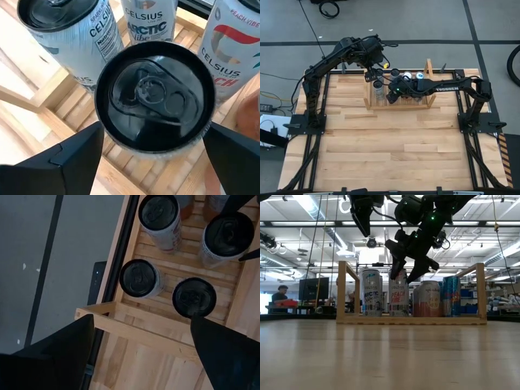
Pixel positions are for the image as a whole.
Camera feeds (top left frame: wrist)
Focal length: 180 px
jaw tip to the canned beverage located at column 153, row 95 distance (millimeters)	31
